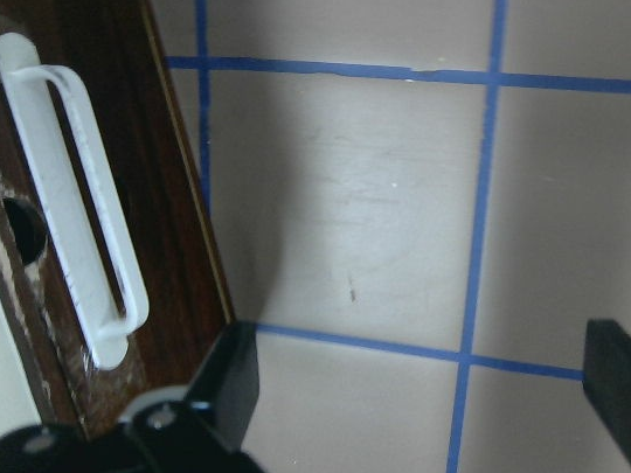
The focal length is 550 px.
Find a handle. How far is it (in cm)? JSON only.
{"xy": [23, 74], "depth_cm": 30.1}
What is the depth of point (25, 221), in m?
0.299
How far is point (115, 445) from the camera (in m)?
0.097
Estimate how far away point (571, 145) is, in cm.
41.9
